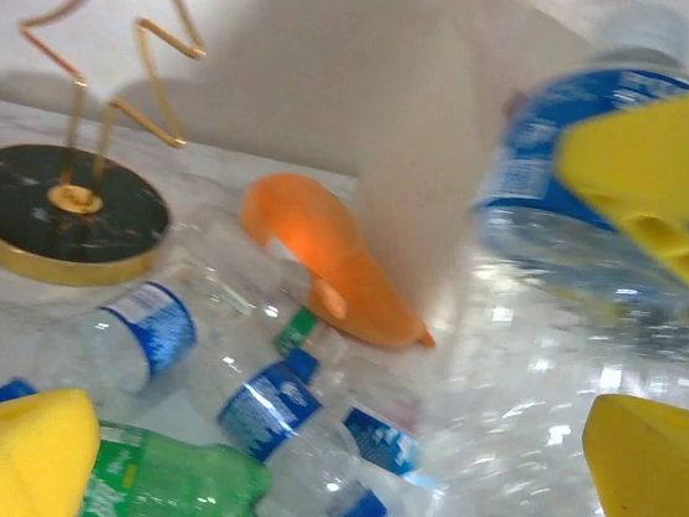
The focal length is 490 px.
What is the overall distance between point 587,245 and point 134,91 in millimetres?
524

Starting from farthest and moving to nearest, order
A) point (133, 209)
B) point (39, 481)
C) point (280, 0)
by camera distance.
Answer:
point (280, 0) → point (133, 209) → point (39, 481)

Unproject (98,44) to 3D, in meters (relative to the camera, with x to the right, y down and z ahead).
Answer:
(-0.245, -0.214, 0.479)

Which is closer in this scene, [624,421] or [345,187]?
[624,421]

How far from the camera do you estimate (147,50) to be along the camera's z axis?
0.501 meters

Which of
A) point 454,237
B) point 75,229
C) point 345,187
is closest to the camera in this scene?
point 75,229

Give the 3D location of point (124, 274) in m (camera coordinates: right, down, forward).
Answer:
(-0.167, 0.012, 0.367)

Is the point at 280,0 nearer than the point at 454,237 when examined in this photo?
No

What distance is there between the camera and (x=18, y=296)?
31.8 centimetres

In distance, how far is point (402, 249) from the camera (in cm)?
49.0

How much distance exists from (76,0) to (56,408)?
491 mm

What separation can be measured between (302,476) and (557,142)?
230 mm

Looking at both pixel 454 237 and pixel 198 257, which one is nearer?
pixel 198 257

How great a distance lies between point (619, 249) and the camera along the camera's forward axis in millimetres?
131

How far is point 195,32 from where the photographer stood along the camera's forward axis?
1.665 ft

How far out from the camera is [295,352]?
1.142 ft

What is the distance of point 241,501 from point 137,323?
0.117 metres

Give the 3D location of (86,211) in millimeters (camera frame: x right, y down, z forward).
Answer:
(-204, -37, 380)

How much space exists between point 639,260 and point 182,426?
275mm

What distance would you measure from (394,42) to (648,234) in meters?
0.573

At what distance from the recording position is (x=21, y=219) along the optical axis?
1.123 ft

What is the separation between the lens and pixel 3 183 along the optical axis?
14.17 inches

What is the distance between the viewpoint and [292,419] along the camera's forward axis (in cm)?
28.4
